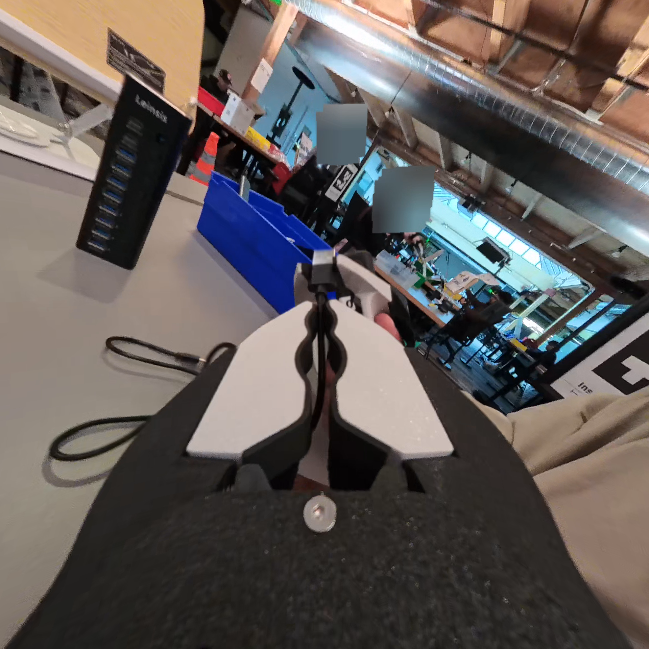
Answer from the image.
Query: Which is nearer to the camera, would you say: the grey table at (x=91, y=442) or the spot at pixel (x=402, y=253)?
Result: The grey table at (x=91, y=442)
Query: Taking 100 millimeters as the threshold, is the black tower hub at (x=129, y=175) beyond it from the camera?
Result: Yes
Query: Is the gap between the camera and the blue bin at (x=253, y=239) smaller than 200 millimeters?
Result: No
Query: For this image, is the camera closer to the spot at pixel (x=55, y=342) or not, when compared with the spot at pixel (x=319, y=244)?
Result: Yes
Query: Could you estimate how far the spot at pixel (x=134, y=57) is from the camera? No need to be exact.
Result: Approximately 355 millimeters
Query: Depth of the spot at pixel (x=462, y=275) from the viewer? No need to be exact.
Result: Approximately 2611 millimeters
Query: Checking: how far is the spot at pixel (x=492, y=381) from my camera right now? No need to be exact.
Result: Approximately 4714 millimeters
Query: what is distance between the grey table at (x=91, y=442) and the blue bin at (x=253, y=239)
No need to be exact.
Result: Approximately 340 millimeters
